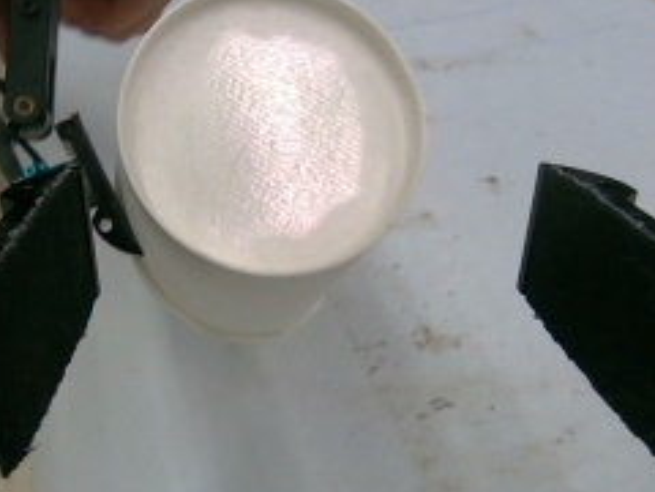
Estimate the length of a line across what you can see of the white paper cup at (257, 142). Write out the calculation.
Physical size ≈ 8.0 cm
Opposite edges: (144, 270), (367, 19)
Apparent size = √((367 - 144)² + (270 - 19)²) = 336 px
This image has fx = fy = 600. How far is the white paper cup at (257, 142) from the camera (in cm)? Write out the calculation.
Distance = focal length × physical size / apparent size = 600 × 8.0 / 336 = 14.3 cm
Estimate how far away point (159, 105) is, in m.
0.131
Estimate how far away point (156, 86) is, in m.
0.131
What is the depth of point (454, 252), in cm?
29.8
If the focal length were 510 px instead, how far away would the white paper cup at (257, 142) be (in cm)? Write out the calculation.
Distance = focal length × physical size / apparent size = 510 × 8.0 / 336 = 12.1 cm
